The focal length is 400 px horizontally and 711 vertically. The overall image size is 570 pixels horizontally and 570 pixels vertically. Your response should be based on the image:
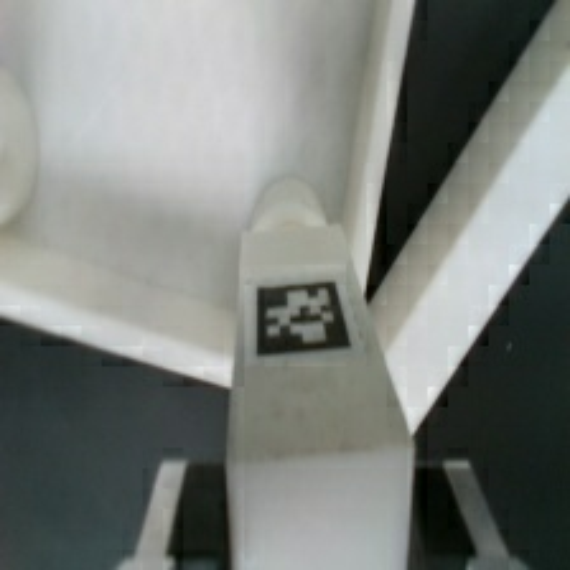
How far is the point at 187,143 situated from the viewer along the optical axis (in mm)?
153

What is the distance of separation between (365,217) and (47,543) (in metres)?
0.16

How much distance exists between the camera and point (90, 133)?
0.15 metres

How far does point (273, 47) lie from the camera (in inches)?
5.83

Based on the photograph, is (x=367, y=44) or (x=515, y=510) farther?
(x=515, y=510)

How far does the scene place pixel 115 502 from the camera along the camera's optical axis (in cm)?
17.9

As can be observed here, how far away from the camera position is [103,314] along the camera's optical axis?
0.14 m

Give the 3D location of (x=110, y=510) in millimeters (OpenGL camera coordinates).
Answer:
(-79, -57, -180)

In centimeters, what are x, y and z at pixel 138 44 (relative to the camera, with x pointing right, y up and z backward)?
(-5.5, 4.9, -14.7)

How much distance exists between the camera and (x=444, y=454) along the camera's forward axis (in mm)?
180

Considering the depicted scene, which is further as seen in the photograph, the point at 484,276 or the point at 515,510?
the point at 515,510

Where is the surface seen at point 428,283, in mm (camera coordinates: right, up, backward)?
(48, -1, -138)

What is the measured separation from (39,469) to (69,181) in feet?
0.25

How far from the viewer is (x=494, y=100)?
0.509 ft

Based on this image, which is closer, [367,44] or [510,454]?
[367,44]

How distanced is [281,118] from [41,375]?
117mm

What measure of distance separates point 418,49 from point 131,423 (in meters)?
0.14

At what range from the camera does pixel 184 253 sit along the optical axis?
0.16 metres

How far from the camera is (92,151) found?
0.502 feet

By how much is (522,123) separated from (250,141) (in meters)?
0.09

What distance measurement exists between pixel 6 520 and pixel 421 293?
18.8cm
